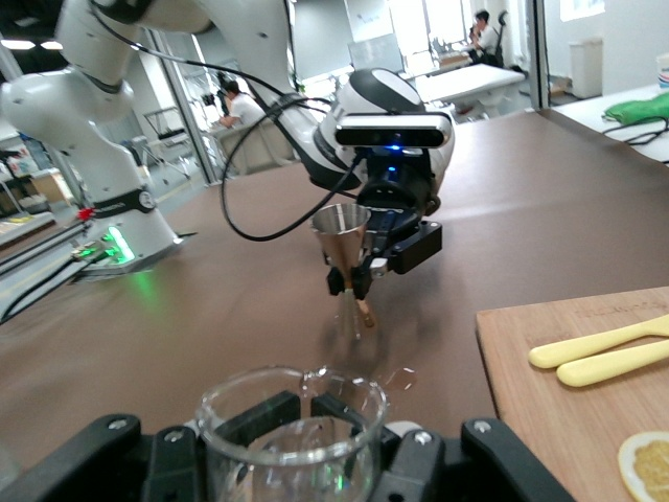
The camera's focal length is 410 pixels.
- farther from camera: the point at (639, 197) than the jigger @ (343, 235)?
- yes
- farther from camera: the point at (260, 297) than the point at (97, 120)?
- no
- farther from camera: the point at (67, 455) than the point at (537, 211)?
- no
- farther from camera: the point at (101, 299) than the point at (309, 367)?
- yes
- Based on this photo, what's the distance between the jigger @ (343, 235) and the point at (639, 197)?
- roughly 48.3 cm
- how far the point at (67, 455) from the point at (97, 120)
- roughly 81.8 cm
